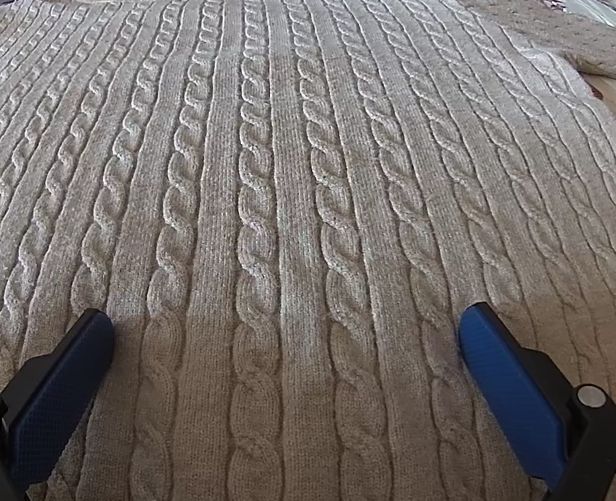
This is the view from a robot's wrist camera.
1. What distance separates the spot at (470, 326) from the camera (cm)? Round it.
11 centimetres, roughly.
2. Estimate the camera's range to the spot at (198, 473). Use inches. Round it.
Maybe 3 inches.
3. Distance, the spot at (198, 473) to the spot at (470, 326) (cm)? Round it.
8 centimetres
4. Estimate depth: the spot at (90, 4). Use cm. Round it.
27 centimetres or so.
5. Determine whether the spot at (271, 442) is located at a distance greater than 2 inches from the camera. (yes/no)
Yes
